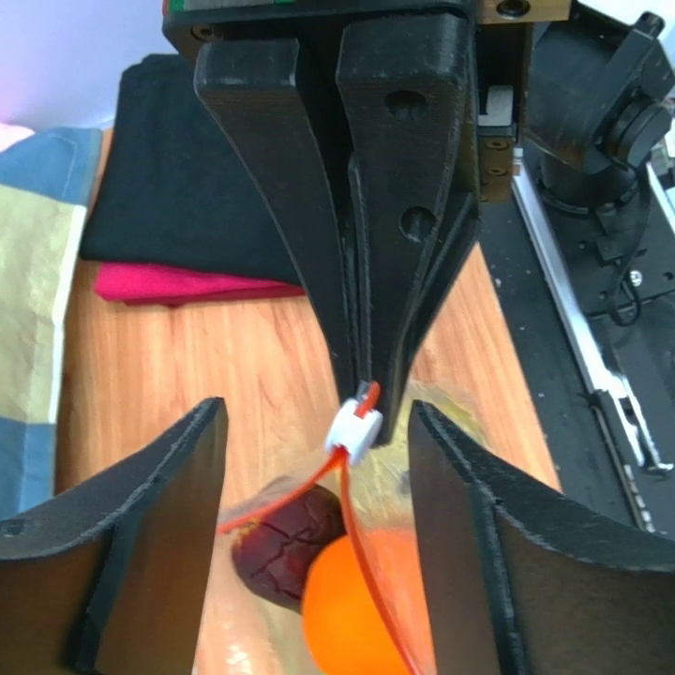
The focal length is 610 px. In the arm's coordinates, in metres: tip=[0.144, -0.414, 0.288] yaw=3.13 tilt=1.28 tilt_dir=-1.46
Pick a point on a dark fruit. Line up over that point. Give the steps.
Dark fruit: at (280, 540)
Spot straight below the gripper: (327, 427)
Gap right in the picture: about -0.077 m
Gap up in the picture: about -0.017 m
Picture right, in the arm's axes = (cos(yaw), sin(yaw)) = (cos(3.13), sin(3.13)) = (-1.000, 0.012)
Picture up, in the arm's axes = (-sin(yaw), cos(yaw)) = (-0.012, -1.000)
Move = gap right * picture right + gap up * picture up = -0.077 * (-1.000, 0.012) + (-0.017) * (-0.012, -1.000) = (0.077, 0.016) m
Target = tip + move = (0.144, -0.414) + (0.077, 0.016) = (0.221, -0.398) m
Length of the move = sqrt(0.077^2 + 0.016^2) = 0.079 m
Lined up already (within 0.02 m)? 0.079 >= 0.02, so no
